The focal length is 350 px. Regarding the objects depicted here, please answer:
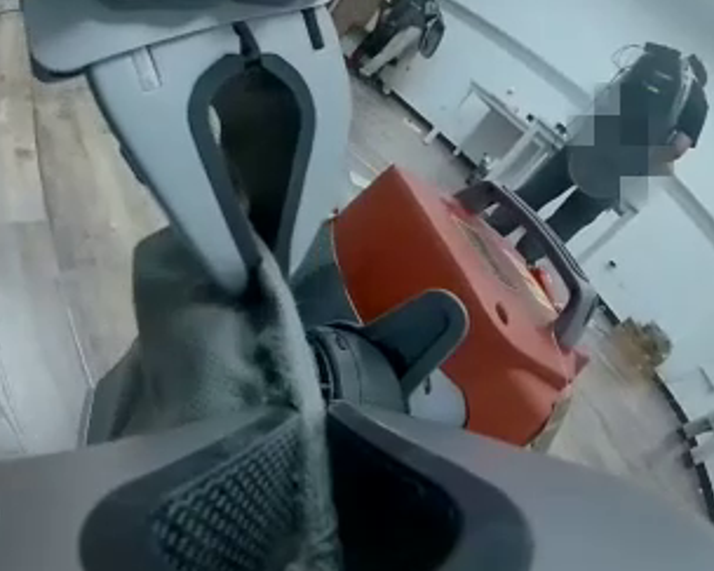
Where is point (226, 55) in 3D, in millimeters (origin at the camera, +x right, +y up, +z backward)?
(-42, 74, -95)

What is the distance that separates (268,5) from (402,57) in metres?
4.701

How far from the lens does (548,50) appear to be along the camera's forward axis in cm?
323.8

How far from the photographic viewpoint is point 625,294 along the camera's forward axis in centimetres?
361.2

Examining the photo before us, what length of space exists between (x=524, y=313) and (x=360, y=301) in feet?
0.323

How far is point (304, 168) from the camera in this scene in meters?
0.134

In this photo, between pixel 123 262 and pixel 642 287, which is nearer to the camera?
pixel 123 262

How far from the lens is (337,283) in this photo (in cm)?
21.8

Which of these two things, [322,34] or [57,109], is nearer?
[322,34]

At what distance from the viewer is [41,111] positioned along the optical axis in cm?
55.7

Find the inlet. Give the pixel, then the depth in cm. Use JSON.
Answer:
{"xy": [393, 351], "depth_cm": 16.5}

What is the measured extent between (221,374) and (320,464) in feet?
0.168

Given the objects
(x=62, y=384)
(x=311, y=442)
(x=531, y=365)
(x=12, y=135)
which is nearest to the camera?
(x=311, y=442)

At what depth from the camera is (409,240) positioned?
0.196 m

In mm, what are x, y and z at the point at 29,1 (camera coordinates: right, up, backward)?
(-83, 70, -50)

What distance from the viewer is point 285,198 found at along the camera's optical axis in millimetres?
135

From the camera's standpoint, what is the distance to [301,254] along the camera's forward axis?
0.148 meters

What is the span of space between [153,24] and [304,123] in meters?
0.064
